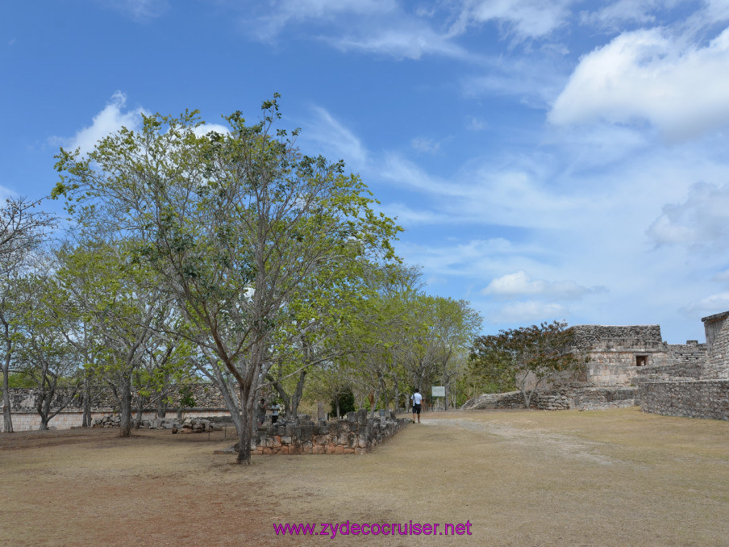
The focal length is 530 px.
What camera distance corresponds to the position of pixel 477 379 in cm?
4498

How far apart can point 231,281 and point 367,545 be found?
8.11 m

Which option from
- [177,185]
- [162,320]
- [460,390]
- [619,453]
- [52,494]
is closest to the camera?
[52,494]

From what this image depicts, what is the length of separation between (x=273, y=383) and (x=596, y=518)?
1140 cm

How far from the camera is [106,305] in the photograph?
47.4 ft

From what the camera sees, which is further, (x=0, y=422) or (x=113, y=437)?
(x=0, y=422)

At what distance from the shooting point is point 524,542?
5.81 meters

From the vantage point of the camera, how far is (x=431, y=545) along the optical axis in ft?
19.1

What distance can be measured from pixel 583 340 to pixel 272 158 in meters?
29.5

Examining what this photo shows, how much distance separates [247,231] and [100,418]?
25.9m

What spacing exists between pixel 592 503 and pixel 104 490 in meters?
8.16

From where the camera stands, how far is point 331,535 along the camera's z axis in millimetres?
6323

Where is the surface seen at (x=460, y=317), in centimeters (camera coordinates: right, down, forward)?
(670, 309, 3684)

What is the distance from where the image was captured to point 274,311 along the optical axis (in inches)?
517

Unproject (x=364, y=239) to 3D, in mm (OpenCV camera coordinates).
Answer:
(11, -939, 14431)

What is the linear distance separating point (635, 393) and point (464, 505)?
25.1 meters

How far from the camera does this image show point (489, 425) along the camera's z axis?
804 inches

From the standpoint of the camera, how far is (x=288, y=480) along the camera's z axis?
33.4 ft

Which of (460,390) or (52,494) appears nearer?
(52,494)

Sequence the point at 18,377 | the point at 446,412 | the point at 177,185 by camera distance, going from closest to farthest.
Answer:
the point at 177,185
the point at 446,412
the point at 18,377

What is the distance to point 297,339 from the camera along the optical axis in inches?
551

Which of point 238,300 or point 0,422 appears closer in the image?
point 238,300

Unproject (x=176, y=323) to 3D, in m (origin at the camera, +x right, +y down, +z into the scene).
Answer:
(-7.00, 1.87, 19.67)
